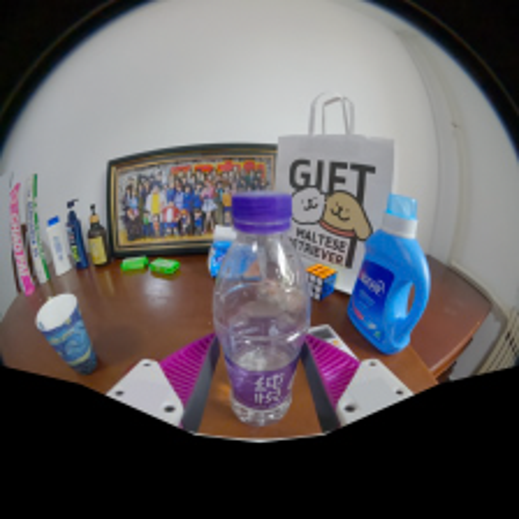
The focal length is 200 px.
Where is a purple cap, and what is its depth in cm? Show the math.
Pixel: (265, 212)
Edges: (261, 193), (261, 232)
Span in the image = 232 - 193 = 39 px
True span ≈ 1.8 cm
Distance = focal length · true span / span in the image = 200 · 1.8 / 39 = 9.2 cm
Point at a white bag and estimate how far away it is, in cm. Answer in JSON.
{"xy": [339, 186], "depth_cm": 37.5}
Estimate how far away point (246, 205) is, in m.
0.092
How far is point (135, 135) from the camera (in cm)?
50.7
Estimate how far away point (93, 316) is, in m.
0.300
